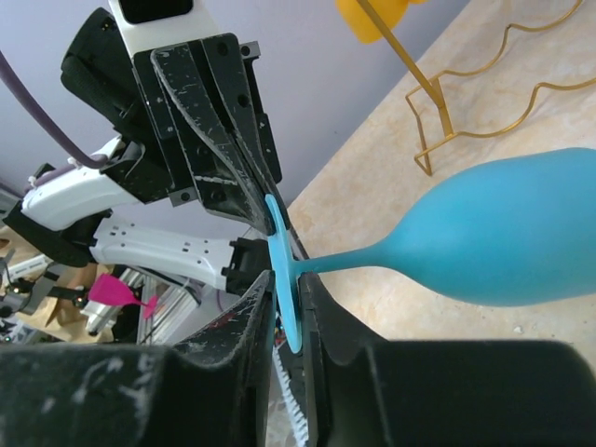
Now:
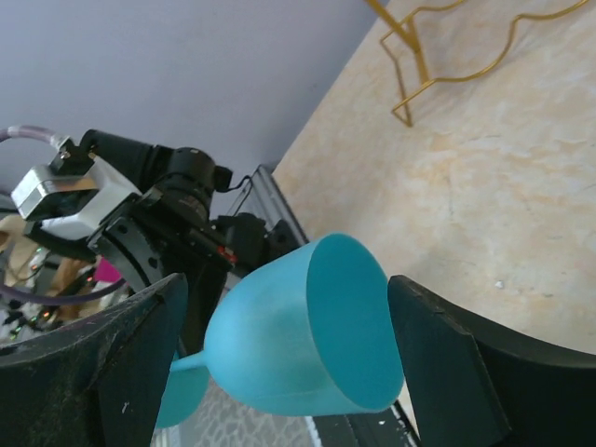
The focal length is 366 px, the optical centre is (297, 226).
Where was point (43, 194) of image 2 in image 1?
moved
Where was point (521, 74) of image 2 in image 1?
[540, 136]
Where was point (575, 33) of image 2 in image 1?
[591, 104]
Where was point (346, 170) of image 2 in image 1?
[363, 212]
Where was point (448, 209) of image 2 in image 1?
hidden
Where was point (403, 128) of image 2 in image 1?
[423, 177]
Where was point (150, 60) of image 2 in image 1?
hidden
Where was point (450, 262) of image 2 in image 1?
[467, 305]
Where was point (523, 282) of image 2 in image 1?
[543, 329]
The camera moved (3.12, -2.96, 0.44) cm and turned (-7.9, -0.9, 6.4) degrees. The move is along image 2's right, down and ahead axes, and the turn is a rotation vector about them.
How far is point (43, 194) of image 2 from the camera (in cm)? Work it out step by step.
Same point in image 1: it moved, so can't triangulate
Estimated depth ≈ 23.9 cm
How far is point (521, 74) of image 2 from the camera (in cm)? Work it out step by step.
Same point in image 1: (540, 136)
Lens distortion: small
With the camera's turn undone = (540, 136) rotated by (7.9, 0.9, -6.4) degrees = (546, 50)
Disparity in x = 546 - 521 = 25 px
Pixels from centre = 546 - 297 = 249 px
Depth = (focal length × move right - pixels from centre × move ahead) / disparity = (366 × 3.12 - 249 × 0.44) / 25 = (1141.92 - 109.56) / 25 = 1032.36 / 25 = 41.3 cm
